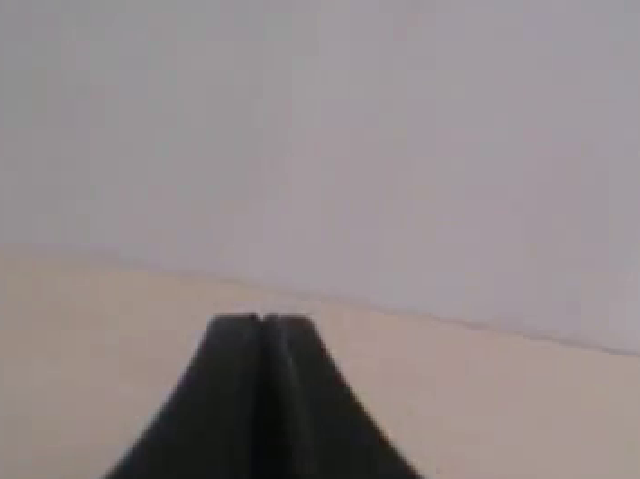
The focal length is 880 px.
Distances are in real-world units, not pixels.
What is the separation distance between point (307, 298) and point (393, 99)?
0.614ft

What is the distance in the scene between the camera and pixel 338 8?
0.620 meters

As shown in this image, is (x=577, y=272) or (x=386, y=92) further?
(x=577, y=272)

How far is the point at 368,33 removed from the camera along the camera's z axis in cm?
62.8

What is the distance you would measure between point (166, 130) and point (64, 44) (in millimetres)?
101

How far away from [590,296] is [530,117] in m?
0.163

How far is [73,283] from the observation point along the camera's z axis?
27.59 inches

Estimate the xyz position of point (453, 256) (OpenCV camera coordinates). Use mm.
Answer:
(105, 13, 718)

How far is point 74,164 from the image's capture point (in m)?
0.692

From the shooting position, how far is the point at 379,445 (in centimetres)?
8.8

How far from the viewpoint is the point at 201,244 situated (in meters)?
0.723

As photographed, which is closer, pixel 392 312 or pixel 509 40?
pixel 509 40

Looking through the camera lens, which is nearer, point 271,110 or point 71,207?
point 271,110

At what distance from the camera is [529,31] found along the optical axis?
62.4 centimetres

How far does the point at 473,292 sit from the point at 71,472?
0.354 m

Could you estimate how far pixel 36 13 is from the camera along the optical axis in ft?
2.067

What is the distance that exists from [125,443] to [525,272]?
345mm

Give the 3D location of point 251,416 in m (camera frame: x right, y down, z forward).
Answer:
(-0.007, 0.018, 0.093)

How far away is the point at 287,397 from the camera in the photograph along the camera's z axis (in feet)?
0.313

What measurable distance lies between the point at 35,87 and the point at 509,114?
35.7 centimetres

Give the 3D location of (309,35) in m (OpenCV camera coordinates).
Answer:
(-0.007, -0.148, 0.630)
